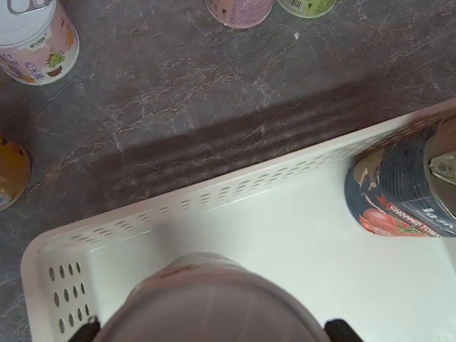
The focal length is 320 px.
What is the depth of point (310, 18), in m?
0.345
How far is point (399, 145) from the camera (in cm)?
22.9
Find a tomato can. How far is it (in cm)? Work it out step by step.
Pixel: (449, 179)
Edge pixels: (433, 122), (446, 236)
Size in the image = sqrt((446 - 433)**2 + (236 - 122)**2) = 115 px
Real size ~ 7.2 cm
Depth = focal length * real size / size in the image = 320 * 7.2 / 115 = 20.0 cm
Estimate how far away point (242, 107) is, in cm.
31.5
